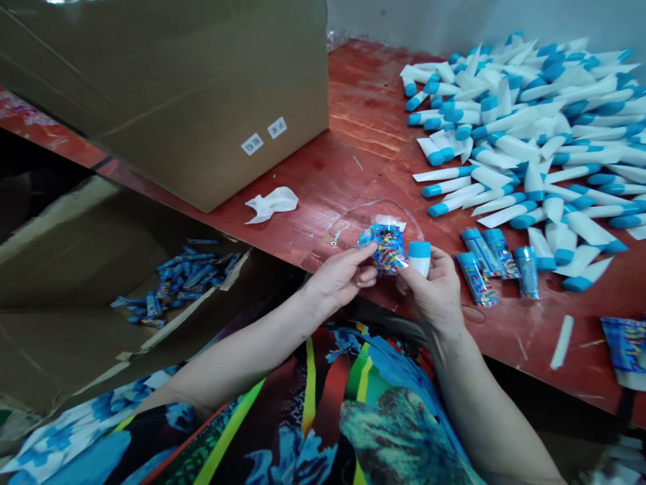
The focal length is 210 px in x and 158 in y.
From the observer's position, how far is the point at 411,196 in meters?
0.42

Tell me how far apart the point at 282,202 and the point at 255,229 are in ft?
0.28

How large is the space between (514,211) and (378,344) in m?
0.40

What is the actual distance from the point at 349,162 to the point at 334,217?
182mm

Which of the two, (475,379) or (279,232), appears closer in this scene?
(475,379)

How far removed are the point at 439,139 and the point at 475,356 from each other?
0.54 m

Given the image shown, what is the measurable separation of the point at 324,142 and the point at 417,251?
40.7 centimetres

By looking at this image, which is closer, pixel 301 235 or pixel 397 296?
pixel 397 296

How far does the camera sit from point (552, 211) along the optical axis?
349mm

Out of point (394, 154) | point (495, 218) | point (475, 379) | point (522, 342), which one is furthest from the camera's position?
point (394, 154)

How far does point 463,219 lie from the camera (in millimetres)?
393

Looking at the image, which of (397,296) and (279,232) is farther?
(279,232)

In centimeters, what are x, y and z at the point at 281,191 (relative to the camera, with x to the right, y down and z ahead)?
(-8.1, -13.3, 42.1)

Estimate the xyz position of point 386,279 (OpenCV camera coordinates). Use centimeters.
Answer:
(10.6, 8.2, 34.7)

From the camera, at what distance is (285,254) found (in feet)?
1.25

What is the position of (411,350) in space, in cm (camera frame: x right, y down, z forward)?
(16.3, 26.2, 37.8)

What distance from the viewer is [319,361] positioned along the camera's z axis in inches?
11.80

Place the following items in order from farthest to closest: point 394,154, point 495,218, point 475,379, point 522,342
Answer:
point 394,154, point 495,218, point 522,342, point 475,379

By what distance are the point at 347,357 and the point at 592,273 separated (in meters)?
0.43

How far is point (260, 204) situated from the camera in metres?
0.38

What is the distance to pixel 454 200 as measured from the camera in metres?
0.39

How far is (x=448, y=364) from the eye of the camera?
0.818ft

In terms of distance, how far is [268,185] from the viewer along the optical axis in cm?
44.8
